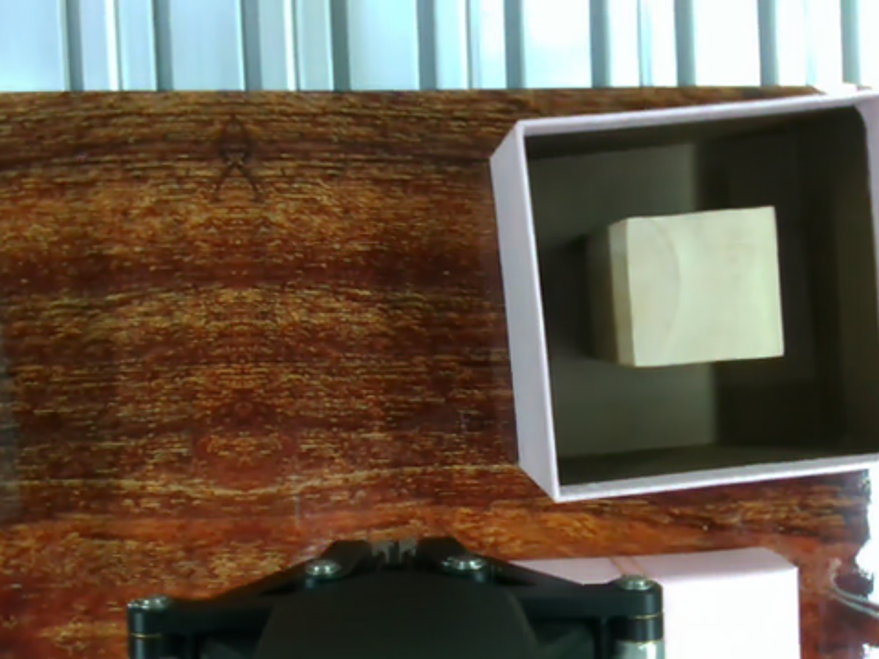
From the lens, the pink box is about 34.3 cm away.
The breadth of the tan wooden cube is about 6.5 cm.
